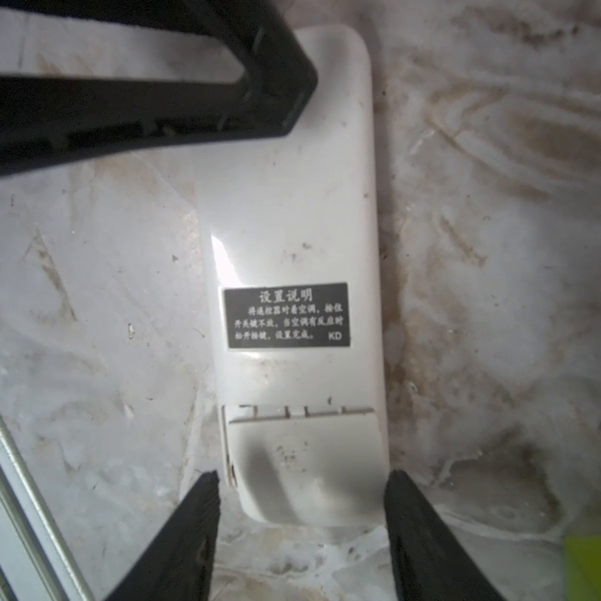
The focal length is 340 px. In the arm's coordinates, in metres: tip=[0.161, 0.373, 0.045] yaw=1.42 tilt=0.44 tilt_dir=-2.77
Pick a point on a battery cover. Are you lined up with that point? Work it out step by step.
Battery cover: pixel (304, 469)
Spot straight below the gripper: (305, 472)
Gap right in the picture: about -0.001 m
Gap up in the picture: about 0.001 m
Picture right, in the arm's axes = (cos(yaw), sin(yaw)) = (cos(1.42), sin(1.42)) = (0.150, 0.989)
Picture up, in the arm's axes = (-sin(yaw), cos(yaw)) = (-0.989, 0.150)
Move = gap right * picture right + gap up * picture up = -0.001 * (0.150, 0.989) + 0.001 * (-0.989, 0.150) = (-0.001, -0.001) m
Target = tip + move = (0.161, 0.373) + (-0.001, -0.001) = (0.160, 0.372) m
Distance to move = sqrt((-0.001)^2 + (-0.001)^2) = 0.001 m
Lined up (within 0.02 m)? 0.001 < 0.02, so yes
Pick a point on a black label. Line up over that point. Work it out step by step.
Black label: pixel (286, 316)
Spot straight below the gripper: (305, 472)
Gap right in the picture: about -0.006 m
Gap up in the picture: about 0.045 m
Picture right, in the arm's axes = (cos(yaw), sin(yaw)) = (cos(1.42), sin(1.42)) = (0.150, 0.989)
Picture up, in the arm's axes = (-sin(yaw), cos(yaw)) = (-0.989, 0.150)
Move = gap right * picture right + gap up * picture up = -0.006 * (0.150, 0.989) + 0.045 * (-0.989, 0.150) = (-0.045, 0.001) m
Target = tip + move = (0.161, 0.373) + (-0.045, 0.001) = (0.116, 0.374) m
Distance to move = sqrt((-0.045)^2 + 0.001^2) = 0.045 m
Already lined up (within 0.02 m)? 0.045 >= 0.02, so no
